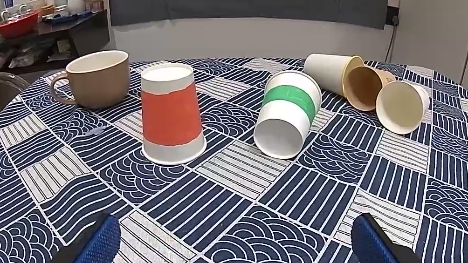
The breadth of the orange-banded paper cup is about 5.9 cm.
Straight-line distance, the brown mug near <99, 77> to the orange-banded paper cup near <171, 117>: 16.3 cm.
In the real world, the longest dimension of the orange-banded paper cup is about 10.5 cm.
Between the orange-banded paper cup and the brown mug near <99, 77>, the one that comes first in depth is the orange-banded paper cup.
